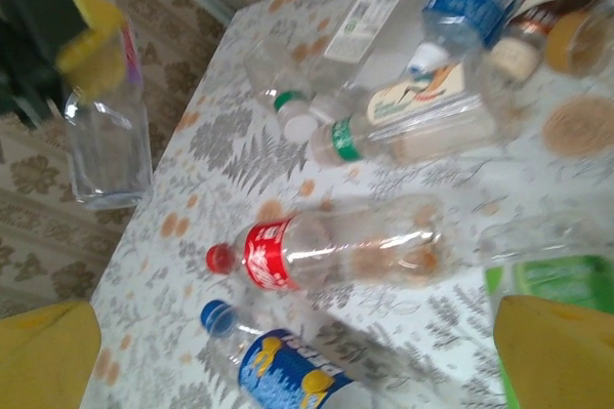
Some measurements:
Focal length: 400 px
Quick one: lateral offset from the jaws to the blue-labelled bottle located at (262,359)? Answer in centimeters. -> 2.1 cm left to line up with the blue-labelled bottle located at (262,359).
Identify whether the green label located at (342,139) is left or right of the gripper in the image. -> Right, no doubt.
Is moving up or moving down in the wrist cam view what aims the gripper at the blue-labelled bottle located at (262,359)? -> Should be down.
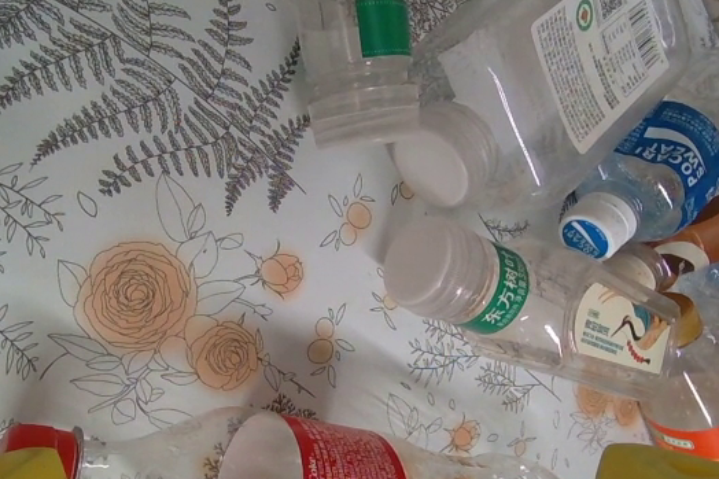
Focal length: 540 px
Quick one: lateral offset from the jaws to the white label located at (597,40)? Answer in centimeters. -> 11.9 cm right to line up with the white label located at (597,40).
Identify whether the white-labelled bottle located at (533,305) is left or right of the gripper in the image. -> Right, no doubt.
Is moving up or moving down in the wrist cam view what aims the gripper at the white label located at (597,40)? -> Should be up.
